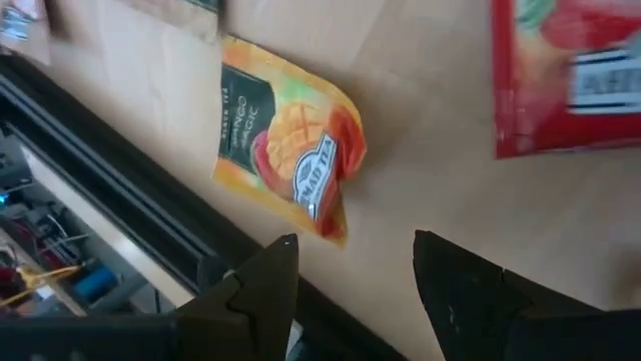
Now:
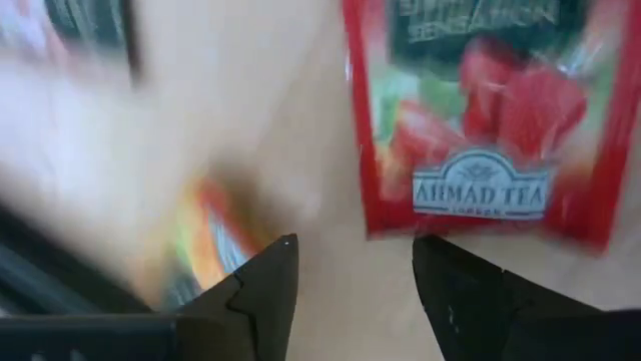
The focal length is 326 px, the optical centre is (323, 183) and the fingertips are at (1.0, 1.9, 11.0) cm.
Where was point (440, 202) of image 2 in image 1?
[622, 94]
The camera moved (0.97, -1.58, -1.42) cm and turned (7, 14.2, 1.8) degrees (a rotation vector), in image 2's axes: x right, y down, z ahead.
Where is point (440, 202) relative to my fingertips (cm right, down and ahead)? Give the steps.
In image 1: (622, 94)
Lens distortion: small
Without the rotation = (622, 94) rotated by (-7, -14.2, -1.8) degrees = (492, 140)
Disparity in y = 140 - 202 = -62 px
Pixels from centre = 140 - 183 = -43 px
Depth = (focal length * move down - pixels from centre * move ahead) / disparity = (326 * (-1.58) - (-43) * (-1.42)) / (-62) = (-515.08 - 61.06) / (-62) = -576.14 / (-62) = 9.3 cm
Right of the camera = (x - centre x) * depth / focal length = (440 - 323) * 9.3 / 326 = 3.3 cm
Down from the camera = (y - centre y) * depth / focal length = (202 - 183) * 9.3 / 326 = 0.5 cm
From the fingertips = (right, down, depth) - fingertips = (3.3, 0.5, 9.3) - (1.0, 1.9, 11.0) = (2.3, -1.4, -1.7) cm
Between the fingers? no
